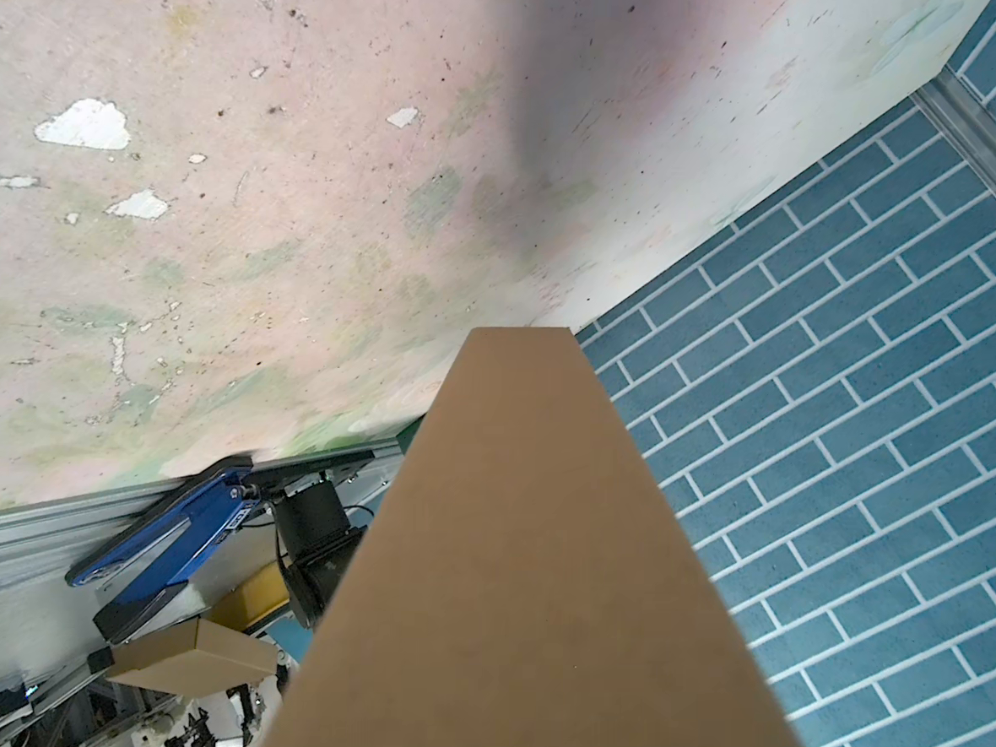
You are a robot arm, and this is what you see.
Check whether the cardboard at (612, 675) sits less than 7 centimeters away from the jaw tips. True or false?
true
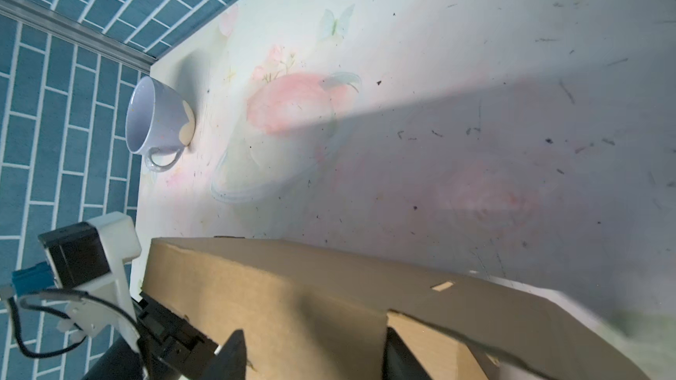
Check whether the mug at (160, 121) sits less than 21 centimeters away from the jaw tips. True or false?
false
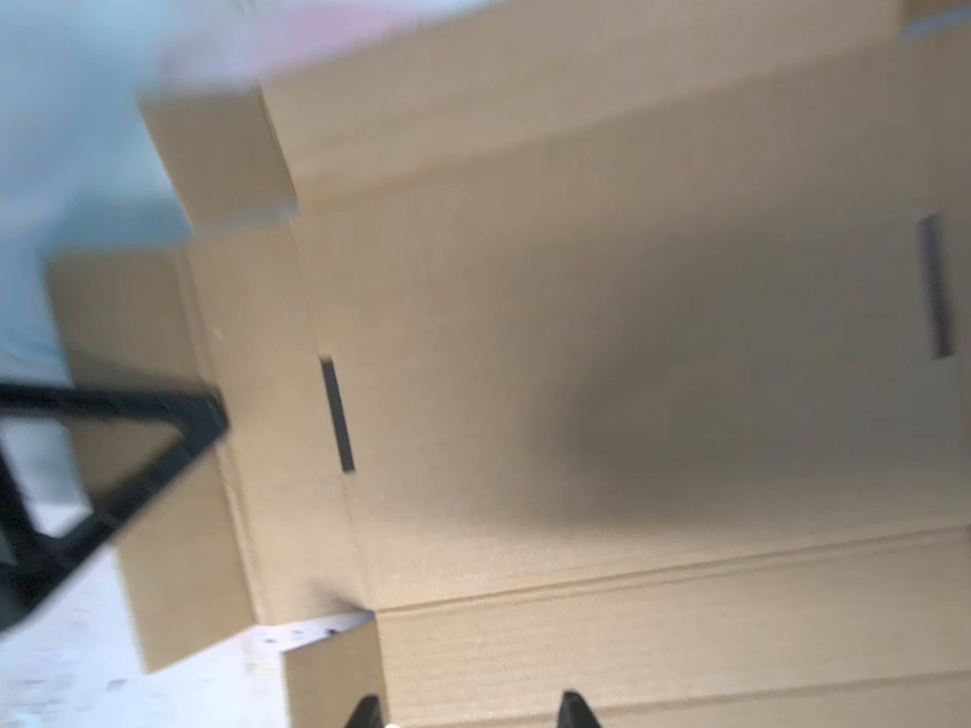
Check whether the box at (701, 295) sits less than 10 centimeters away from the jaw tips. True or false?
false
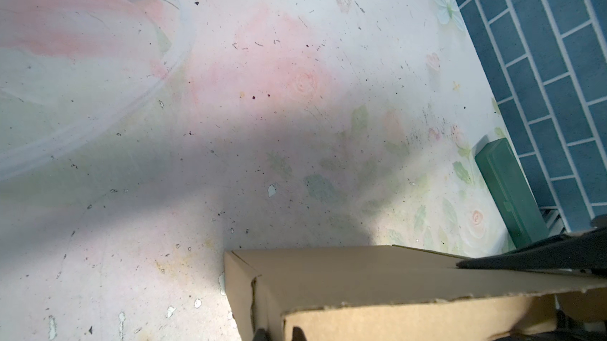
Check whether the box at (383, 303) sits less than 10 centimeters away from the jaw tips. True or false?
true
